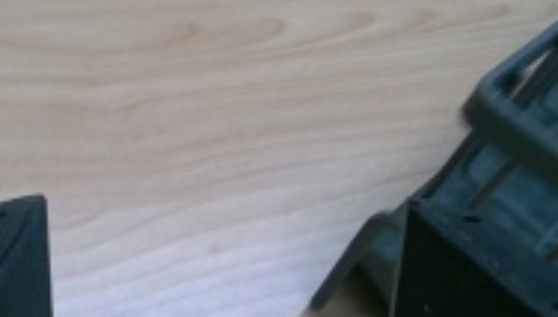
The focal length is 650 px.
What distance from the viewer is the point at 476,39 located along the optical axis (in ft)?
1.145

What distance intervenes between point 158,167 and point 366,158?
3.41 inches

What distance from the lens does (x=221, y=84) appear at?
0.909 ft

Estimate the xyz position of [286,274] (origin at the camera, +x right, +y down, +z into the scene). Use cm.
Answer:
(0.2, 4.0, 22.6)

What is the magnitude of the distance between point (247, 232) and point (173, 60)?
89 mm

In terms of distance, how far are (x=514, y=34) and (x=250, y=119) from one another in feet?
0.547

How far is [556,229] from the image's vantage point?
0.858ft

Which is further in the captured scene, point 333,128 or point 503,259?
point 333,128

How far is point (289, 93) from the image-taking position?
285 mm

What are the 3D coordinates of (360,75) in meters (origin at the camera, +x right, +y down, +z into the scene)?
(0.035, -0.037, 0.306)

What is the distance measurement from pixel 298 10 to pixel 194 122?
3.82 inches

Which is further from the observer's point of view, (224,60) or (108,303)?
(224,60)

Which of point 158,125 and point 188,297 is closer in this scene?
point 188,297

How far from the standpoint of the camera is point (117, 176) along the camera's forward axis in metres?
0.231

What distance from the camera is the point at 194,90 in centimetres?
27.1

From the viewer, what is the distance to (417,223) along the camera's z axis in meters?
0.099

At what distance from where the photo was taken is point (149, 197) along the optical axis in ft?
0.753

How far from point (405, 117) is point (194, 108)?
9.4 centimetres

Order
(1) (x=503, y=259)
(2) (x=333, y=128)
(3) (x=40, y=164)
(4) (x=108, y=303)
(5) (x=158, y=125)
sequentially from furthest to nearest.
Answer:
(2) (x=333, y=128) → (5) (x=158, y=125) → (3) (x=40, y=164) → (4) (x=108, y=303) → (1) (x=503, y=259)

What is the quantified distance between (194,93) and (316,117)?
0.172 feet

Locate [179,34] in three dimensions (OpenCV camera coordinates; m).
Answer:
(-0.045, -0.056, 0.291)

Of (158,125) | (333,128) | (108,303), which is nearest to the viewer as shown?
(108,303)

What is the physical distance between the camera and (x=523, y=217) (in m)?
0.261
